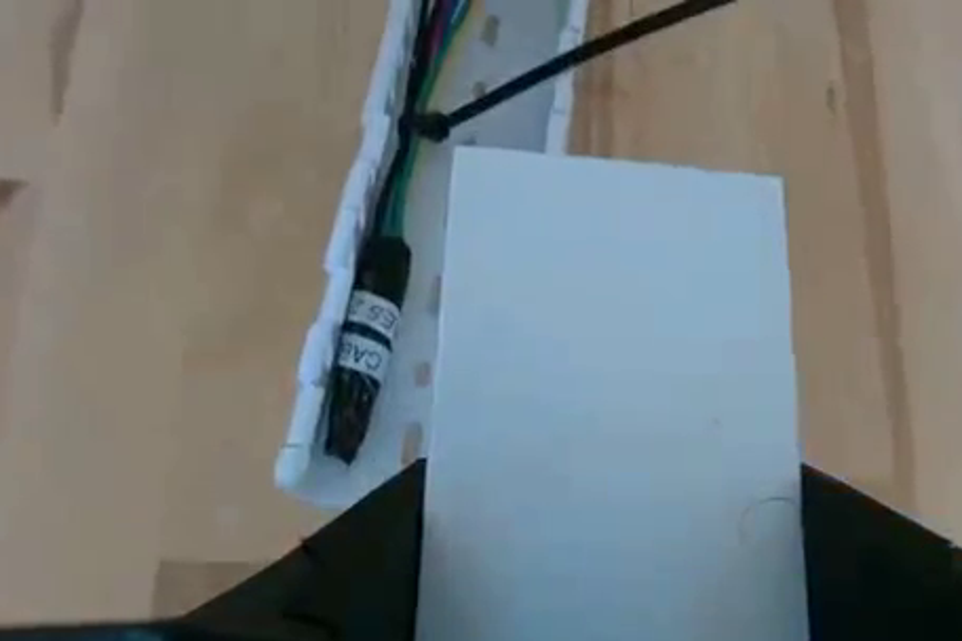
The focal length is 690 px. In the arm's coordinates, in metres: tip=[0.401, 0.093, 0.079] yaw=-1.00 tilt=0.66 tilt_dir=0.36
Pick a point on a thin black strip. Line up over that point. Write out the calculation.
Thin black strip: at (598, 47)
Going straight down, the gripper lands at: (620, 496)
Gap right in the picture: about 0.018 m (as if seen from straight overhead; perspective puts the point's pixel left of the landing spot)
Gap up in the picture: about 0.168 m
Picture right, in the arm's axes = (cos(yaw), sin(yaw)) = (cos(-1.00), sin(-1.00)) = (0.540, -0.841)
Picture up, in the arm's axes = (-sin(yaw), cos(yaw)) = (0.841, 0.540)
Move = gap right * picture right + gap up * picture up = 0.018 * (0.540, -0.841) + 0.168 * (0.841, 0.540) = (0.151, 0.076) m
Target = tip + move = (0.401, 0.093) + (0.151, 0.076) = (0.552, 0.169) m
Distance to move = sqrt(0.151^2 + 0.076^2) = 0.169 m
Lined up already (within 0.02 m)? 0.169 >= 0.02, so no
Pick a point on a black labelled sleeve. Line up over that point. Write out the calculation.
Black labelled sleeve: at (368, 336)
Going straight down, the gripper lands at: (620, 496)
Gap right in the picture: about -0.049 m
Gap up in the picture: about 0.049 m
Picture right, in the arm's axes = (cos(yaw), sin(yaw)) = (cos(-1.00), sin(-1.00)) = (0.540, -0.841)
Picture up, in the arm's axes = (-sin(yaw), cos(yaw)) = (0.841, 0.540)
Move = gap right * picture right + gap up * picture up = -0.049 * (0.540, -0.841) + 0.049 * (0.841, 0.540) = (0.015, 0.068) m
Target = tip + move = (0.401, 0.093) + (0.015, 0.068) = (0.416, 0.161) m
Distance to move = sqrt(0.015^2 + 0.068^2) = 0.070 m
Lined up already (within 0.02 m)? 0.070 >= 0.02, so no
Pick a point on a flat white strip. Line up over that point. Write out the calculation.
Flat white strip: at (604, 380)
Going straight down, the gripper lands at: (620, 496)
Gap right in the picture: about -0.008 m
Gap up in the picture: about 0.012 m
Picture right, in the arm's axes = (cos(yaw), sin(yaw)) = (cos(-1.00), sin(-1.00)) = (0.540, -0.841)
Picture up, in the arm's axes = (-sin(yaw), cos(yaw)) = (0.841, 0.540)
Move = gap right * picture right + gap up * picture up = -0.008 * (0.540, -0.841) + 0.012 * (0.841, 0.540) = (0.006, 0.013) m
Target = tip + move = (0.401, 0.093) + (0.006, 0.013) = (0.407, 0.106) m
Distance to move = sqrt(0.006^2 + 0.013^2) = 0.014 m
Lined up already (within 0.02 m)? 0.014 < 0.02, so yes
